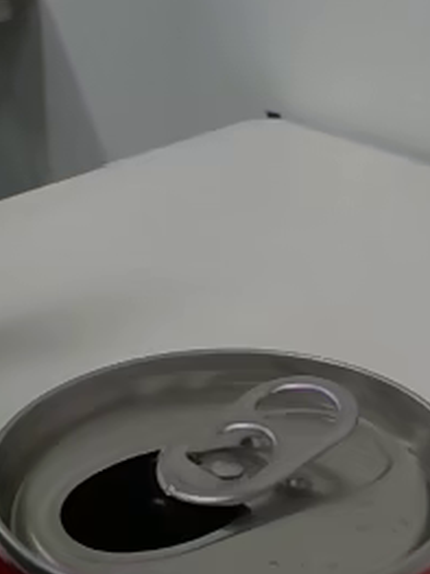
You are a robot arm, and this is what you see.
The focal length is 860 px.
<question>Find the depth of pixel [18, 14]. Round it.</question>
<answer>around 162 centimetres</answer>
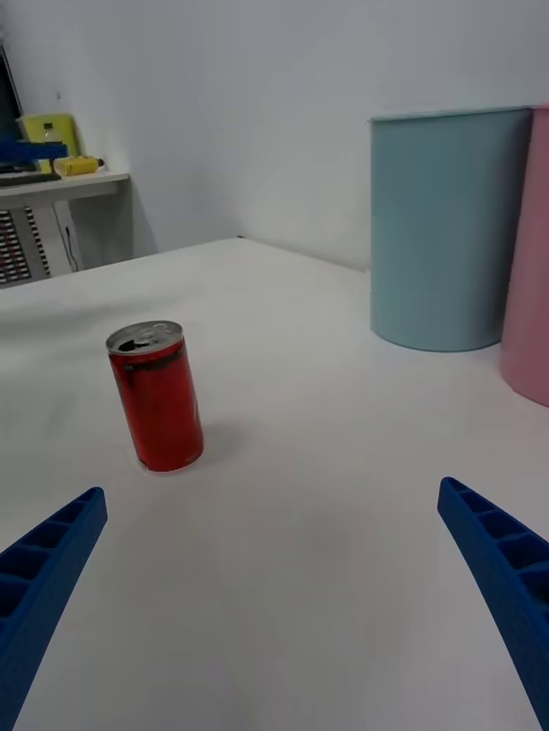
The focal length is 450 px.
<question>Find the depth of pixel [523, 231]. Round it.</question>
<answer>around 35 centimetres</answer>
